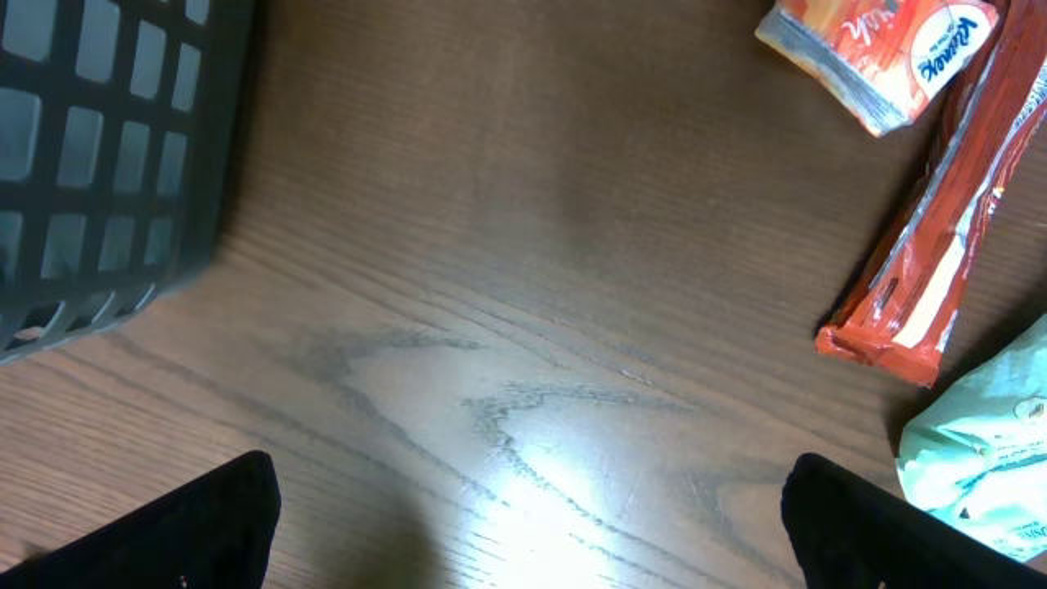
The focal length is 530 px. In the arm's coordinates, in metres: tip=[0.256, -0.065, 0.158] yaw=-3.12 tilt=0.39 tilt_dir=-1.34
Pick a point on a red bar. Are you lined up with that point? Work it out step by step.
Red bar: at (933, 246)
Where the gripper would land: (553, 337)
Gap right in the picture ≈ 0.158 m
Gap up in the picture ≈ 0.047 m
Picture right, in the arm's axes = (cos(yaw), sin(yaw)) = (cos(-3.12), sin(-3.12)) = (-1.000, -0.022)
Picture up, in the arm's axes = (-sin(yaw), cos(yaw)) = (0.022, -1.000)
Move = gap right × picture right + gap up × picture up = 0.158 × (-1.000, -0.022) + 0.047 × (0.022, -1.000) = (-0.157, -0.050) m
New position = tip + move = (0.256, -0.065) + (-0.157, -0.050) = (0.099, -0.115) m
Length of the move = √((-0.157)² + (-0.050)²) = 0.165 m
Lined up (within 0.02 m)? 0.165 ≥ 0.02, so no
